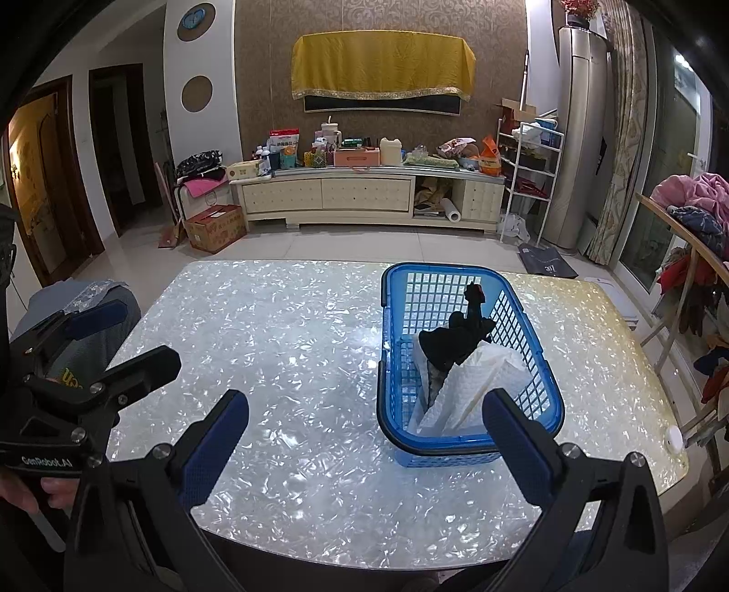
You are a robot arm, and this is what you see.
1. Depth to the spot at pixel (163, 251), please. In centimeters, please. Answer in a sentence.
The spot at pixel (163, 251) is at a depth of 170.1cm.
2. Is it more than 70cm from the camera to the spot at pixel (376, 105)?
yes
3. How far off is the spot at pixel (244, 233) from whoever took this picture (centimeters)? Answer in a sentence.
The distance between the lens and the spot at pixel (244, 233) is 174.3cm.
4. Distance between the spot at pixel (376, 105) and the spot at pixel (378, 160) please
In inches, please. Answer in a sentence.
From the spot at pixel (376, 105) to the spot at pixel (378, 160) it is 17.5in.
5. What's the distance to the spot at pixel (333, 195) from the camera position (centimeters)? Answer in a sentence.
The distance from the camera to the spot at pixel (333, 195) is 160.8cm.
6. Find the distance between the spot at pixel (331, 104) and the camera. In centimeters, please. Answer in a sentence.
In this image, the depth of the spot at pixel (331, 104) is roughly 146.0cm.
